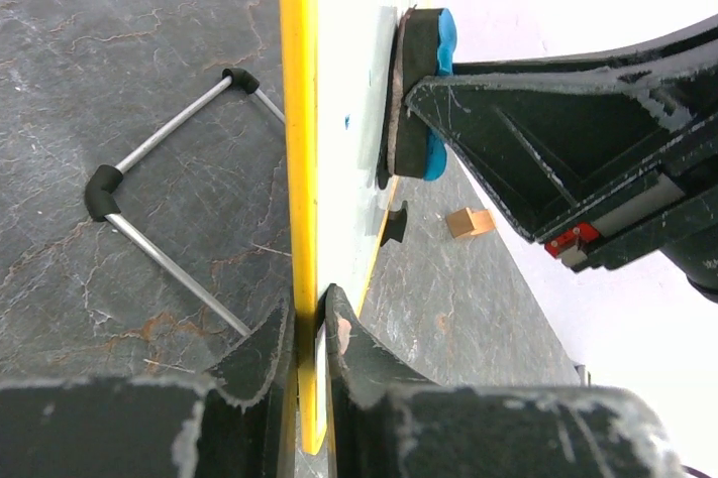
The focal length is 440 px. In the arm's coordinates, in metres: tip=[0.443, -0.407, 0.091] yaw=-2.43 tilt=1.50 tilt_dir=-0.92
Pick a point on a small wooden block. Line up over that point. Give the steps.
Small wooden block: at (469, 222)
Spot straight below the gripper: (195, 354)
Gap right in the picture: about 0.274 m
Gap up in the picture: about 0.203 m
Picture right, in the arm's axes = (cos(yaw), sin(yaw)) = (cos(-2.43), sin(-2.43)) = (-0.757, -0.653)
Picture up, in the arm's axes = (-sin(yaw), cos(yaw)) = (0.653, -0.757)
Move = gap right * picture right + gap up * picture up = 0.274 * (-0.757, -0.653) + 0.203 * (0.653, -0.757) = (-0.075, -0.333) m
New position = tip + move = (0.443, -0.407) + (-0.075, -0.333) = (0.368, -0.740) m
Distance to move = sqrt((-0.075)^2 + (-0.333)^2) = 0.341 m
Lined up before the move (within 0.02 m)? 0.341 >= 0.02, so no
